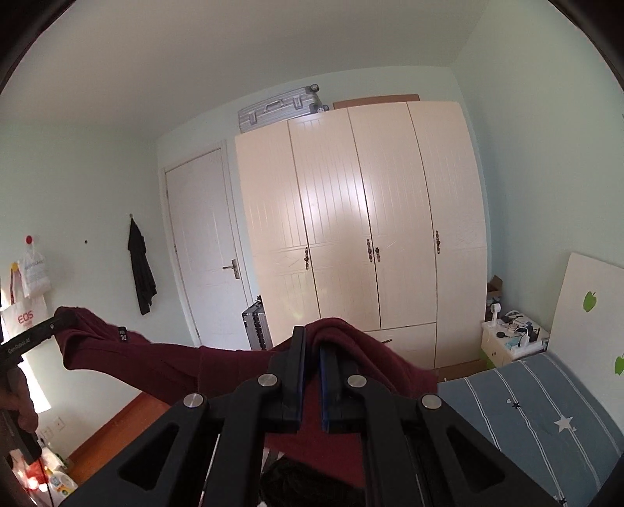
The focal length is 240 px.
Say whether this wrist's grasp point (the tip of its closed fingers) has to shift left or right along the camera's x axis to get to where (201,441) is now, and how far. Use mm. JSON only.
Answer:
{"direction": "left", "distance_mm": 35}

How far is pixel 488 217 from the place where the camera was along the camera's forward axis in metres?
1.672

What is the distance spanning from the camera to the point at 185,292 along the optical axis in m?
2.479

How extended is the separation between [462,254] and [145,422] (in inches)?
107.96

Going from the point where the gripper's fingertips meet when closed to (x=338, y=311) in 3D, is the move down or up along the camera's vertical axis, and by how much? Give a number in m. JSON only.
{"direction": "down", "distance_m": 0.229}

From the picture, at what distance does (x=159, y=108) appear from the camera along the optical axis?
152.1cm

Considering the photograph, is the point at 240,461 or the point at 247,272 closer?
the point at 240,461

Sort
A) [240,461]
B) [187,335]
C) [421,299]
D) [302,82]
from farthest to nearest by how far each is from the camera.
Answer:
[187,335]
[302,82]
[421,299]
[240,461]

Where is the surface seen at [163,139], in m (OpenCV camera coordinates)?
(-1.737, -1.545, 2.128)

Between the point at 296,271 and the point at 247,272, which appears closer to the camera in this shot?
the point at 296,271

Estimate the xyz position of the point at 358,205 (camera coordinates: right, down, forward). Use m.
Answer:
(0.283, -0.403, 1.423)

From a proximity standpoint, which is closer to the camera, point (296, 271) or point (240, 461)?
point (240, 461)

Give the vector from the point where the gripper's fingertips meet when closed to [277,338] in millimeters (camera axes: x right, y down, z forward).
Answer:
(-264, 462, 1634)

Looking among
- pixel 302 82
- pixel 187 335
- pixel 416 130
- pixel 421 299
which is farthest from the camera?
pixel 187 335

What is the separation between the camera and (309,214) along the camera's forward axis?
1498mm

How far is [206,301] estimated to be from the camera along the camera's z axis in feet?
8.178

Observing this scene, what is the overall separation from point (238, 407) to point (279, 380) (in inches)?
0.75

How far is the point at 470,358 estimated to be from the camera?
4.810 ft

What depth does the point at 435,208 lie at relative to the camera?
4.305 ft

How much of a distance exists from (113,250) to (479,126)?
332.5 centimetres

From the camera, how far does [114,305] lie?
5.149 ft

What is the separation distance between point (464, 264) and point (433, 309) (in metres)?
0.362

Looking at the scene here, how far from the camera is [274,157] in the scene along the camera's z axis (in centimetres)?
144.3

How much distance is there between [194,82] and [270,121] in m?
0.858

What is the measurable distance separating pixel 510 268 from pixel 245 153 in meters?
2.162

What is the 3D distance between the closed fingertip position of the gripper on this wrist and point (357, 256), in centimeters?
140.5

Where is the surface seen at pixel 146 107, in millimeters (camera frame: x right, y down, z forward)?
(-1491, -1483, 1404)
